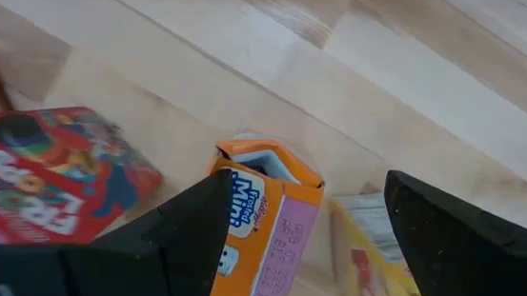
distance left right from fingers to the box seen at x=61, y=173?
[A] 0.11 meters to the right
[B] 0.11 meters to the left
B
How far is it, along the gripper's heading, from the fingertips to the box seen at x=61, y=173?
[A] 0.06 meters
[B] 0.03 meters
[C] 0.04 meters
B
